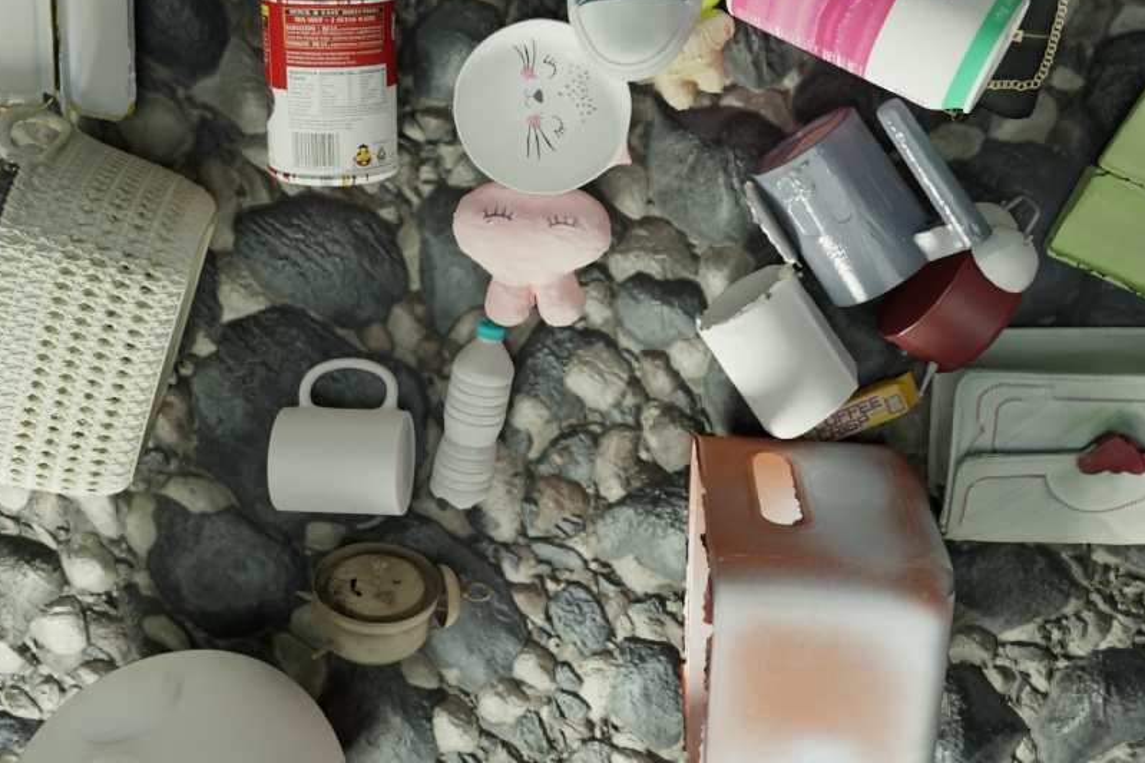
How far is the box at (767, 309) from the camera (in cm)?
88.3
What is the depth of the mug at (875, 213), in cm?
83.6
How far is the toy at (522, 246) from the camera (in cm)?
89.8
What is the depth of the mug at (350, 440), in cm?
94.6
